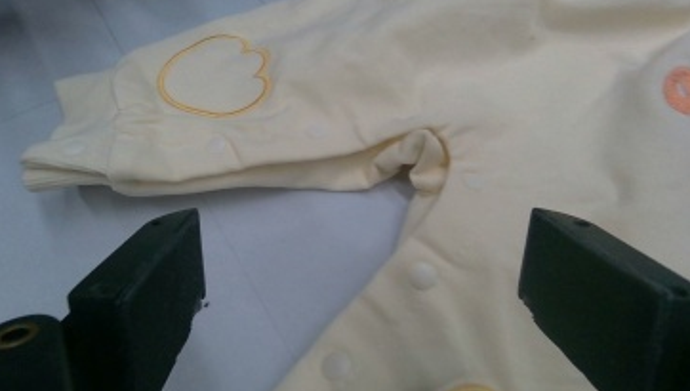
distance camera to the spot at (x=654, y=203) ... 16 cm.
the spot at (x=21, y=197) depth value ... 19 cm.
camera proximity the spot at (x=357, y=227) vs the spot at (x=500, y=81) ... The spot at (x=357, y=227).
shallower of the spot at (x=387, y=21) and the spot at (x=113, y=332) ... The spot at (x=113, y=332).
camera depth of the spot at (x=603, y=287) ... 7 cm.
